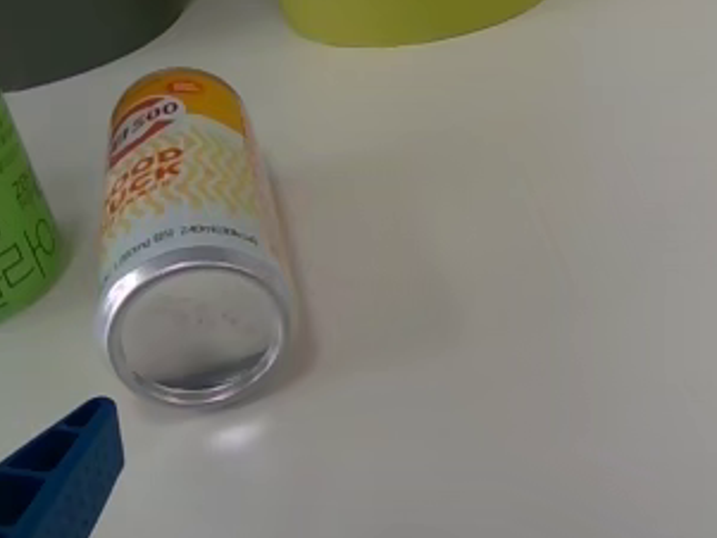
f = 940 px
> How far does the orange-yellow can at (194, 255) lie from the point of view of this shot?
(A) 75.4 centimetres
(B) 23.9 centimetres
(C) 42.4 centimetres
B
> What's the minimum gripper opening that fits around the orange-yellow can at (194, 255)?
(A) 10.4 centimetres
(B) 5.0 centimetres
B
